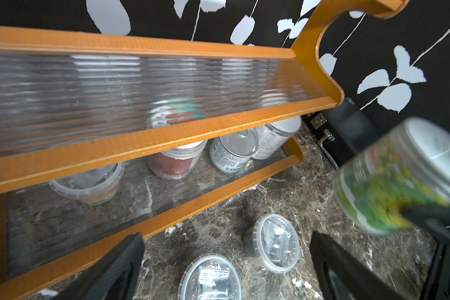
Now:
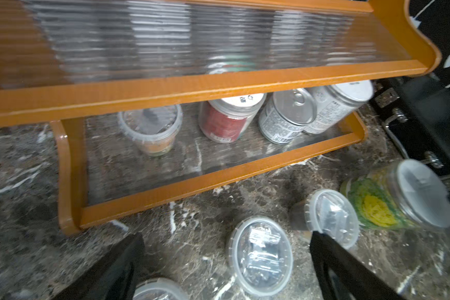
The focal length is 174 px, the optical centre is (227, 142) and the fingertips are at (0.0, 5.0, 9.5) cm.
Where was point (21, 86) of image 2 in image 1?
out of view
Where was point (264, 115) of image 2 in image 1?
[213, 148]
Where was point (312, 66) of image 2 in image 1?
[245, 110]
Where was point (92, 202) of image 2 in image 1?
[14, 273]
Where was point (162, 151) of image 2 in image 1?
[105, 199]
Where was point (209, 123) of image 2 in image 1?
[157, 163]
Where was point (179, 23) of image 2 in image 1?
[122, 75]
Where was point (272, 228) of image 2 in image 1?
[221, 263]
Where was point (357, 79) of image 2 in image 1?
[281, 119]
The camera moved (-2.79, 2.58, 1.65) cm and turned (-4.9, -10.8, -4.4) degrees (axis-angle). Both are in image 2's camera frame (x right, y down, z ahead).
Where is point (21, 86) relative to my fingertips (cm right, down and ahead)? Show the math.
In image 1: out of view, so can't triangulate
Depth by eye ≈ 10.5 cm
Right of the camera ≈ -12.5 cm
Down from the camera ≈ -3.2 cm
Offset = (right, down, depth) - fingertips = (-12.5, -3.2, 10.5) - (0.0, 5.0, 9.5) = (-12.5, -8.2, 1.0) cm
Between the fingers? no
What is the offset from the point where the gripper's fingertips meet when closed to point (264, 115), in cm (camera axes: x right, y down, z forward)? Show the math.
In image 1: (213, 148)
Lens distortion: small
Corrected for the turn = (213, 148) rotated by (4.9, 10.8, 4.4) degrees = (246, 133)
Parallax in x = 246 - 264 = -18 px
Pixels from centre = 246 - 227 = 19 px
Depth = (focal length * move right - pixels from centre * move ahead) / parallax = (174 * (-2.79) - 19 * 1.65) / (-18) = (-485.46 - 31.35) / (-18) = -516.81 / (-18) = 28.7 cm
Right of the camera ≈ 6.2 cm
Down from the camera ≈ -4.2 cm
Offset = (right, down, depth) - fingertips = (6.2, -4.2, 28.7) - (0.0, 5.0, 9.5) = (6.2, -9.2, 19.2) cm
Between the fingers? no
